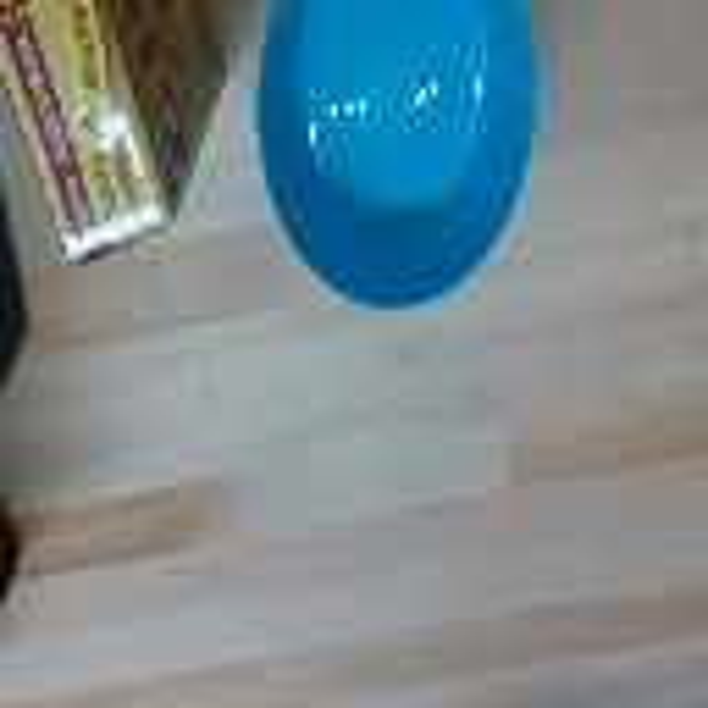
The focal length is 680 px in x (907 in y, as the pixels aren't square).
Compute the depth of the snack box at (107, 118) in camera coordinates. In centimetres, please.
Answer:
21.8 cm
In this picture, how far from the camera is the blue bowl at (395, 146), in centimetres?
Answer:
35.8 cm
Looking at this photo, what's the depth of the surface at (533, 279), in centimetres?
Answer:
37.6 cm
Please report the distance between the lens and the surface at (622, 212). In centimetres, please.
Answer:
36.2 cm
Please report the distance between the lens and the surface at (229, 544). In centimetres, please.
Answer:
44.0 cm
